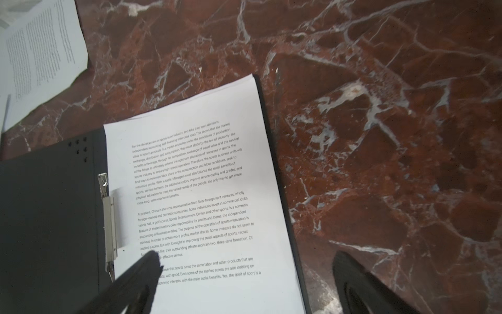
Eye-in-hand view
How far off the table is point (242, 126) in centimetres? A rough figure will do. 0 centimetres
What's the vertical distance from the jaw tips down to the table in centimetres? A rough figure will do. 10 centimetres
